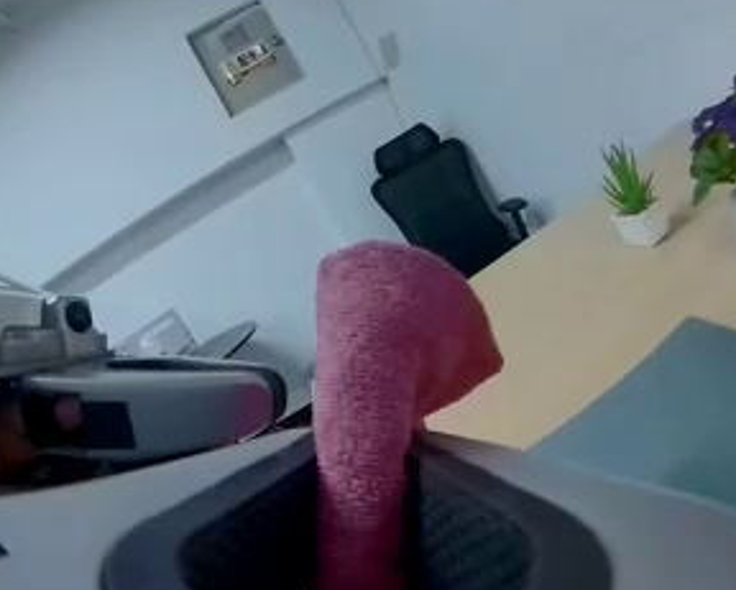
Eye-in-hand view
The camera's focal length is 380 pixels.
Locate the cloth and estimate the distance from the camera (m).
(382,340), 0.10 meters
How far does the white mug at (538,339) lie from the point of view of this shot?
White mug not found.
